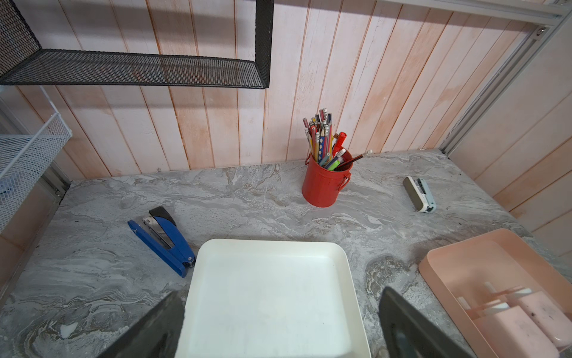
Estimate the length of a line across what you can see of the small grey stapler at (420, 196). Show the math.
True span ~ 9.6 cm
Edges: (411, 177), (429, 212)
Apparent span = sqrt((429 - 411)**2 + (212 - 177)**2) = 39 px
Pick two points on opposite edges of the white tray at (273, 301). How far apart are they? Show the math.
True span ~ 27.1 cm
Edges: (187, 298), (356, 298)
Apparent span = 356 - 187 = 169 px
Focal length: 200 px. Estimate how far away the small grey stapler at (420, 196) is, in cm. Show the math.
Distance = focal length * true span / apparent span = 200 * 9.6 / 39 = 49.2 cm
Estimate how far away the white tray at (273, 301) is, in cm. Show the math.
Distance = focal length * true span / apparent span = 200 * 27.1 / 169 = 32.1 cm
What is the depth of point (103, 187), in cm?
45.9
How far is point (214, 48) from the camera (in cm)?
38.5
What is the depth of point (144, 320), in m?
0.075
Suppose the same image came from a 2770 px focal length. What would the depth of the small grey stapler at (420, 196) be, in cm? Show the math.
Distance = focal length * true span / apparent span = 2770 * 9.6 / 39 = 681.8 cm
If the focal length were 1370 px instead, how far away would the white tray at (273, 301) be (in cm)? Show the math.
Distance = focal length * true span / apparent span = 1370 * 27.1 / 169 = 219.7 cm
